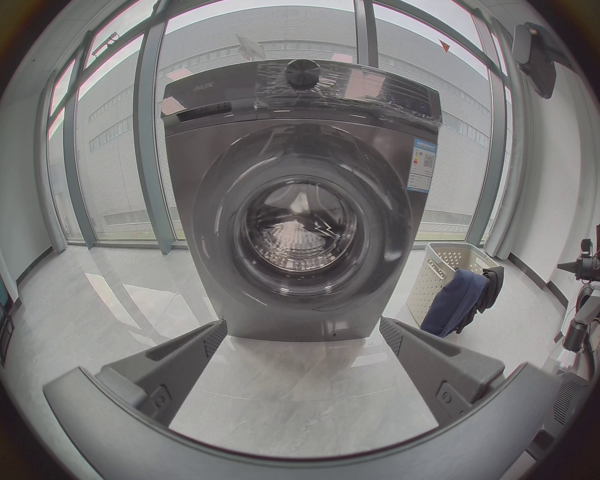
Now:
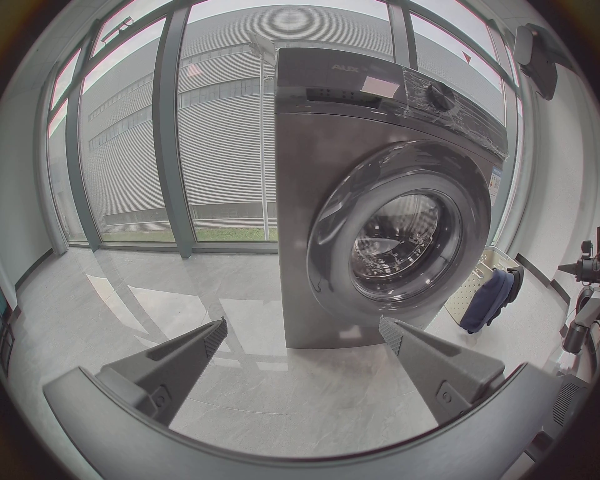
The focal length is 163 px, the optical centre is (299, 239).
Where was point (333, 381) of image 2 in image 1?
[263, 371]
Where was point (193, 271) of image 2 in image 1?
[169, 265]
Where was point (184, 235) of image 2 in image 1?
[164, 233]
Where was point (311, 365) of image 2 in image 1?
[246, 354]
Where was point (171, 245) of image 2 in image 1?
[154, 243]
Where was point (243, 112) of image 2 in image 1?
hidden
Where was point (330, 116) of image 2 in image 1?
[195, 131]
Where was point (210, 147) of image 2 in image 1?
hidden
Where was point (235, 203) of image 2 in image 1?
hidden
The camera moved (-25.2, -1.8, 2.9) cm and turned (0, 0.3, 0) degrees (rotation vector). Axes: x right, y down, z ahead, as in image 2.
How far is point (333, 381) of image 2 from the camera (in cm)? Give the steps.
Match in image 1: (263, 371)
Lens distortion: too large to triangulate
Depth by eye ≈ 45.0 cm
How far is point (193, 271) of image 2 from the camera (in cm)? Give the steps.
Match in image 1: (169, 265)
Lens distortion: too large to triangulate
Depth by eye ≈ 95.0 cm
